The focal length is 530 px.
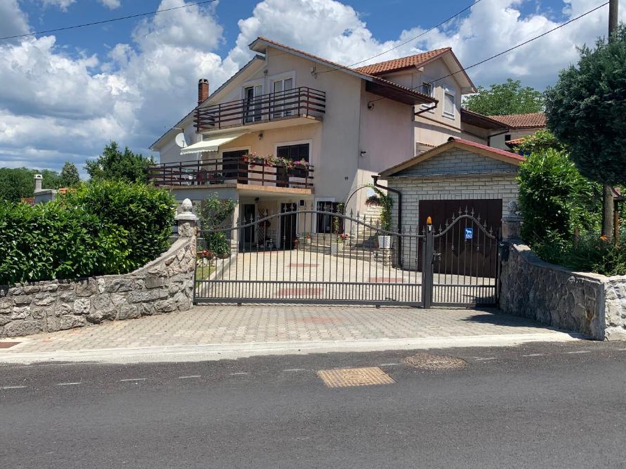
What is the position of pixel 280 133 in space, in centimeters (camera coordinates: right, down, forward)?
(-167, -516, 2691)

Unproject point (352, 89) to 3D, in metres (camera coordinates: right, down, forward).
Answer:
(1.81, -6.66, 24.22)

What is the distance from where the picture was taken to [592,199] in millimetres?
11223

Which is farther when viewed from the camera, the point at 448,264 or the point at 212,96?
the point at 212,96

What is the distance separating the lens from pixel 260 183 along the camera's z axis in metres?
24.9

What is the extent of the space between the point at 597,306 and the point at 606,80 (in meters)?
3.38

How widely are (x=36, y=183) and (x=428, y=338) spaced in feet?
86.3

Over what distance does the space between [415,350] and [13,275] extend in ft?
20.1

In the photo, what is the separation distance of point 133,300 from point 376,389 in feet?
18.3

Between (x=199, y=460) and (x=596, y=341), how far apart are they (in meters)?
6.27

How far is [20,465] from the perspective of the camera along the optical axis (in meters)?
3.79

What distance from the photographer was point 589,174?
28.5ft

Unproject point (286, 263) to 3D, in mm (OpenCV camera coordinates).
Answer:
(-920, 986, 17997)

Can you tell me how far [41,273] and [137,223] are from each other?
193 cm

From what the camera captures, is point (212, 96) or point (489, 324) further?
point (212, 96)

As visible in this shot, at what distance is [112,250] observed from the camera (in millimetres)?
9154

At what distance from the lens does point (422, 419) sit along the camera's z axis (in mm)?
4654

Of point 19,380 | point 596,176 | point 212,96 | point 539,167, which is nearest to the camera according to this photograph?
point 19,380

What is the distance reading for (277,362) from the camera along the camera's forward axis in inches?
262

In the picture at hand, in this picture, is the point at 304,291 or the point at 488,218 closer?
the point at 304,291

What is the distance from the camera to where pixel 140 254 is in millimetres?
9879

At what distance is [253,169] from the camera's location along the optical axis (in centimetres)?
2515

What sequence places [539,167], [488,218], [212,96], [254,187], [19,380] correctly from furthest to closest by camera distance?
[212,96] > [254,187] > [488,218] > [539,167] > [19,380]
